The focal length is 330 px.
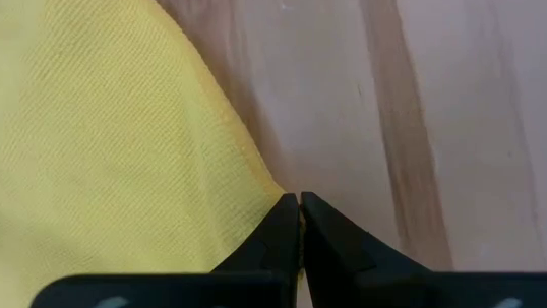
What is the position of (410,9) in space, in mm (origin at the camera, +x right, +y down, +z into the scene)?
(47, -49, 113)

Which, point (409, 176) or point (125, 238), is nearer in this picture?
point (409, 176)

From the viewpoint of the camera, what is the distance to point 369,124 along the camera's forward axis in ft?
0.388

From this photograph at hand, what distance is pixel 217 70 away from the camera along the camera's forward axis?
130 millimetres

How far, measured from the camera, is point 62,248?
0.482 ft

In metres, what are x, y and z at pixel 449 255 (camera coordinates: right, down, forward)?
(0.061, 0.035, 0.115)

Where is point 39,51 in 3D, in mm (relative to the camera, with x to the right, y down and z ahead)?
(-100, -44, 137)

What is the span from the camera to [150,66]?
129mm

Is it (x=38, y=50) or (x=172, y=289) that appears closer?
(x=172, y=289)

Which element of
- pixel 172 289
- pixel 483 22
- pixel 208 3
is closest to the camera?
pixel 172 289

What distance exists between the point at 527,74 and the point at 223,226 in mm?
114

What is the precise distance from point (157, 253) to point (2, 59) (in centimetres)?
11.2

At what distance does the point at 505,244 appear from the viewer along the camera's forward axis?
111 millimetres

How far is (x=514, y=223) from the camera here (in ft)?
0.361

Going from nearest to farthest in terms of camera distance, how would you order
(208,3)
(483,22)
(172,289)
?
(172,289) → (483,22) → (208,3)

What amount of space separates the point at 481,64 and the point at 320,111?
0.055 metres

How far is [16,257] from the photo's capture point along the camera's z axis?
155 mm

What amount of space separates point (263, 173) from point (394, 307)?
0.082m

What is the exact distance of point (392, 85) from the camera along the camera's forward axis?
0.379 ft

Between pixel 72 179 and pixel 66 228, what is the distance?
0.023 meters

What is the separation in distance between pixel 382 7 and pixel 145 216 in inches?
4.75

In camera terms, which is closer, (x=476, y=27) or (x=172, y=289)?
(x=172, y=289)

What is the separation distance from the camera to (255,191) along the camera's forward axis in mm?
118
